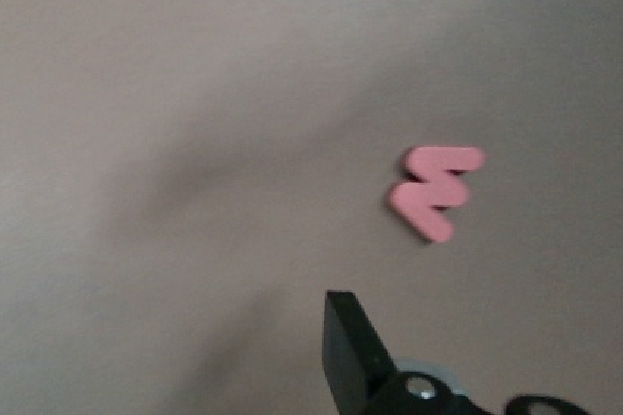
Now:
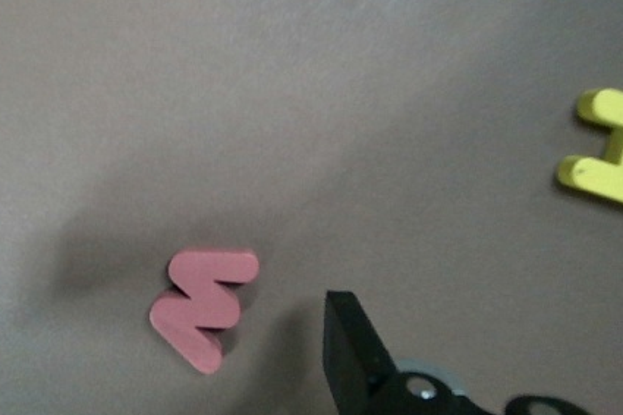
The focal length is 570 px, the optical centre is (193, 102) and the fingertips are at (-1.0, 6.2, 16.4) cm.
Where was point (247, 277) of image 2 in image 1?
[473, 166]
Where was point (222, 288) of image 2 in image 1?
[451, 175]
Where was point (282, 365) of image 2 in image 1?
[505, 232]
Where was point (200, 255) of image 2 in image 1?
[431, 149]
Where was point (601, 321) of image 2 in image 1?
out of view
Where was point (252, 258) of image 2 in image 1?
[476, 151]
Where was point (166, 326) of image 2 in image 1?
[403, 206]
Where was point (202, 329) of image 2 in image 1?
[434, 208]
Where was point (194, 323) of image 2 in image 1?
[427, 203]
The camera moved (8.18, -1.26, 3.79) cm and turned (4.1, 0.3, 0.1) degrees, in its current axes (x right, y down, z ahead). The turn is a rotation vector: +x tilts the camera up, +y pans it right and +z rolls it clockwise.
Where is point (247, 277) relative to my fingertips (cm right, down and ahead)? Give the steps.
In image 1: (473, 166)
Lens distortion: small
With the camera's turn undone = (473, 166) rotated by (-4.1, -0.3, -0.1) degrees = (472, 207)
Shift in x = 472 − 247 = 225 px
Pixels from centre = 472 − 193 = 279 px
Depth = (focal length × move right − pixels from centre × move ahead) / shift = (570 × 8.18 − 279 × 3.79) / 225 = (4662.6 − 1057.41) / 225 = 3605.19 / 225 = 16.0 cm
Right of the camera = (x − centre x) × depth / focal length = (247 − 193) × 16.0 / 570 = 1.5 cm
Down from the camera = (y − centre y) × depth / focal length = (277 − 102) × 16.0 / 570 = 4.9 cm
Offset = (right, down, depth) − fingertips = (1.5, 4.9, 16.0) − (-1.0, 6.2, 16.4) = (2.5, -1.3, -0.4) cm
Would closing now pinch that exact spot? maybe
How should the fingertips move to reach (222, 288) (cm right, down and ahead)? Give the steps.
In image 1: (451, 175)
Lens distortion: small
With the camera's turn undone = (451, 175) rotated by (-4.1, -0.3, -0.1) degrees = (451, 216)
Shift in x = 451 − 222 = 229 px
Pixels from centre = 451 − 193 = 258 px
Depth = (focal length × move right − pixels from centre × move ahead) / shift = (570 × 8.18 − 258 × 3.79) / 229 = (4662.6 − 977.82) / 229 = 3684.78 / 229 = 16.1 cm
Right of the camera = (x − centre x) × depth / focal length = (222 − 193) × 16.1 / 570 = 0.8 cm
Down from the camera = (y − centre y) × depth / focal length = (288 − 102) × 16.1 / 570 = 5.3 cm
Offset = (right, down, depth) − fingertips = (0.8, 5.3, 16.1) − (-1.0, 6.2, 16.4) = (1.8, -0.9, -0.3) cm
Would closing now pinch that exact spot? yes
